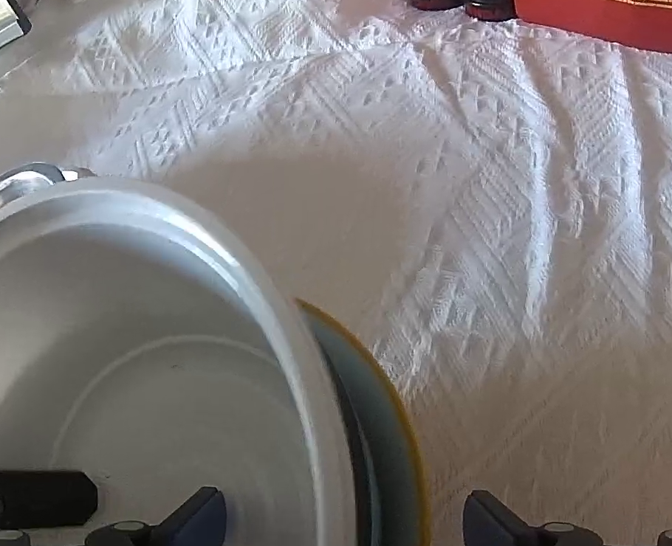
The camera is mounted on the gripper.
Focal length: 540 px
depth check: point 656,343 vs point 663,184, which is farther
[A] point 656,343
[B] point 663,184
-> B
In this picture, how far from the camera is point 386,56?
[A] 14.3 cm
[B] 48.1 cm
[C] 21.4 cm
[D] 32.1 cm
-> D
Is the separation between point 628,102 and the camera under 30 cm?
[A] Yes
[B] No
-> A
How much more distant from the viewpoint is point 374,15 than point 562,31?
[A] 5.6 cm
[B] 9.6 cm
-> A
